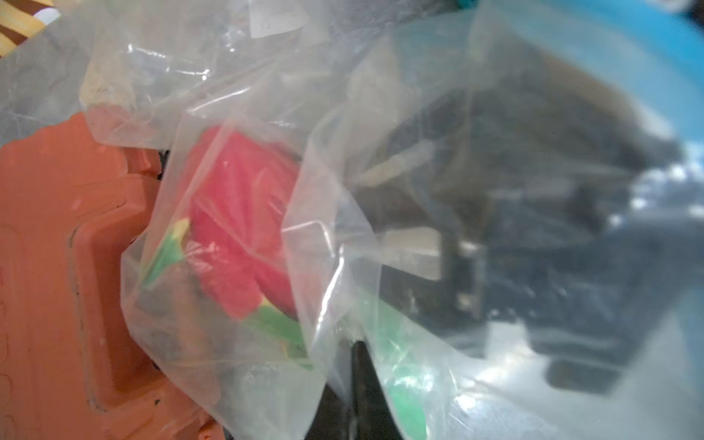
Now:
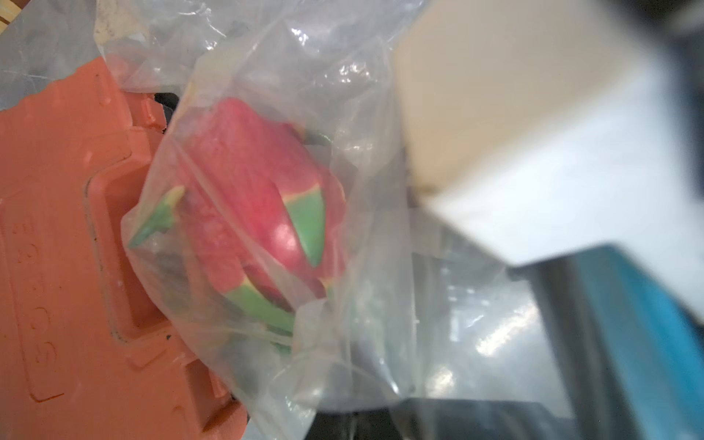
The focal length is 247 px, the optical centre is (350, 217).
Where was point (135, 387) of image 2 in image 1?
out of view
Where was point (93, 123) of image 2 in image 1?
[87, 173]
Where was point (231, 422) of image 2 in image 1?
out of view
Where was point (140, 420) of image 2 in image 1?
out of view
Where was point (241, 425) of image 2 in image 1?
out of view
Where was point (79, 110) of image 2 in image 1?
[74, 159]
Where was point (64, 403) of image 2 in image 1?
out of view
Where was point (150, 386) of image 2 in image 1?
out of view
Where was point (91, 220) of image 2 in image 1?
[72, 274]
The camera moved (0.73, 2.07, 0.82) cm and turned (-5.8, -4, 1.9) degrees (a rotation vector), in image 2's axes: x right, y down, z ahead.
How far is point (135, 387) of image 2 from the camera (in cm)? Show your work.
In image 1: out of view, so can't triangulate
Estimated depth ≈ 15.3 cm
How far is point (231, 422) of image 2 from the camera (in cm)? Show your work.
In image 1: out of view, so can't triangulate
Estimated depth ≈ 14.9 cm
